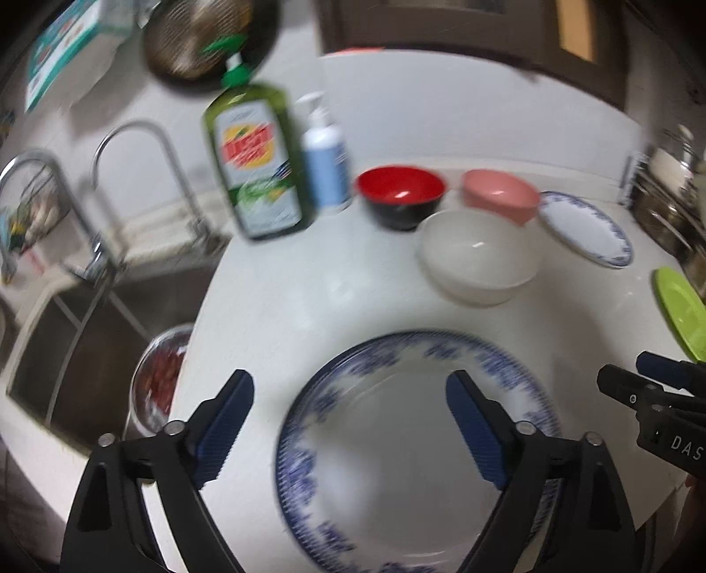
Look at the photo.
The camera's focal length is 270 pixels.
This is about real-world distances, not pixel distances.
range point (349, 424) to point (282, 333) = 112 mm
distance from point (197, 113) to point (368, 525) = 508 mm
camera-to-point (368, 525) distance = 127 mm
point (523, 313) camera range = 231 mm
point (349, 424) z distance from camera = 175 mm
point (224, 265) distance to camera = 330 mm
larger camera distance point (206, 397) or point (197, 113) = Point (197, 113)
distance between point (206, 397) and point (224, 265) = 185 mm
